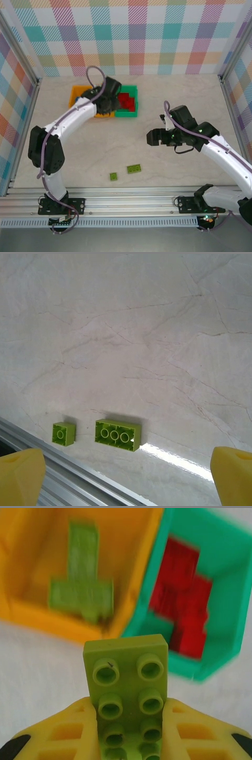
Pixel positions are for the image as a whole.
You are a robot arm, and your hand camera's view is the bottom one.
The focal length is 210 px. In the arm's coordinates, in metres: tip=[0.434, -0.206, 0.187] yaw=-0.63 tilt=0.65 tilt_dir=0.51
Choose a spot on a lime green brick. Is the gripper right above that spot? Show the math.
Lime green brick: pixel (126, 665)
Spot straight below the gripper: (130, 712)
Error right in the picture: about -0.007 m
Error up in the picture: about 0.021 m
Picture right, in the arm's axes = (cos(yaw), sin(yaw)) = (cos(-0.63), sin(-0.63)) = (0.808, -0.589)
Picture up, in the arm's axes = (-sin(yaw), cos(yaw)) = (0.589, 0.808)
Move = error right * picture right + error up * picture up = -0.007 * (0.808, -0.589) + 0.021 * (0.589, 0.808) = (0.007, 0.021) m
New position = tip + move = (0.434, -0.206) + (0.007, 0.021) = (0.441, -0.185) m
Distance to move = sqrt(0.007^2 + 0.021^2) = 0.022 m
Lined up (within 0.02 m)? 0.022 >= 0.02, so no
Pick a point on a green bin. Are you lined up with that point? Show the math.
Green bin: pixel (237, 608)
Spot straight below the gripper: (130, 712)
Error right in the picture: about 0.152 m
Error up in the picture: about 0.080 m
Picture right, in the arm's axes = (cos(yaw), sin(yaw)) = (cos(-0.63), sin(-0.63)) = (0.808, -0.589)
Picture up, in the arm's axes = (-sin(yaw), cos(yaw)) = (0.589, 0.808)
Move = error right * picture right + error up * picture up = 0.152 * (0.808, -0.589) + 0.080 * (0.589, 0.808) = (0.170, -0.025) m
New position = tip + move = (0.434, -0.206) + (0.170, -0.025) = (0.604, -0.231) m
Distance to move = sqrt(0.170^2 + (-0.025)^2) = 0.172 m
Lined up (within 0.02 m)? 0.172 >= 0.02, so no
